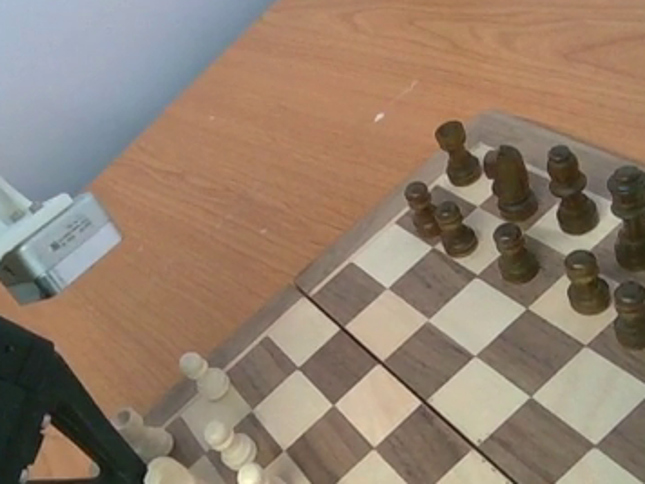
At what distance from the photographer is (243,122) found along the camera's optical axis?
1.814 feet

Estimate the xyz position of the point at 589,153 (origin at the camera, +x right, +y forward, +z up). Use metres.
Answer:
(0.126, 0.351, 0.041)

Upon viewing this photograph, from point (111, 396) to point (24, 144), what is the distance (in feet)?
0.98

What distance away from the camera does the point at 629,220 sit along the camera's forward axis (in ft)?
0.92

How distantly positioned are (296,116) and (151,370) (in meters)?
0.22

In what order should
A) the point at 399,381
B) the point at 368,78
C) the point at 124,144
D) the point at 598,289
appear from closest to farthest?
the point at 598,289, the point at 399,381, the point at 368,78, the point at 124,144

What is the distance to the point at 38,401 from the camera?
23.8cm

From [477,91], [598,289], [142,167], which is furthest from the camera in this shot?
[142,167]

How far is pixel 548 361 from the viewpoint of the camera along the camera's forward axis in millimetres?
283

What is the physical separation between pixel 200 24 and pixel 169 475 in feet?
1.66

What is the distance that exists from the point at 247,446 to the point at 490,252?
14.1 centimetres

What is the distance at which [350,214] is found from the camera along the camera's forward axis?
0.43 metres

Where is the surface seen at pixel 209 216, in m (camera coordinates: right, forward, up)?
(-0.079, 0.492, 0.017)

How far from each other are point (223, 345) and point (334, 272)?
6.9cm

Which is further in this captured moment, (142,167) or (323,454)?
(142,167)

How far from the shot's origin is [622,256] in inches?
11.67

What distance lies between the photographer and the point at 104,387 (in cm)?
42.3

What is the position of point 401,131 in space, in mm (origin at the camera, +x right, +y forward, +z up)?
(49, 461, 69)

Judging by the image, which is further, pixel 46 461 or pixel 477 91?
pixel 477 91

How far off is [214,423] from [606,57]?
301mm

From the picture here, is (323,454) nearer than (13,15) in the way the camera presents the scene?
Yes

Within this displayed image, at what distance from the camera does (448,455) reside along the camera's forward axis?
0.27 meters

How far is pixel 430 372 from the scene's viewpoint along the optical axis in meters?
0.30
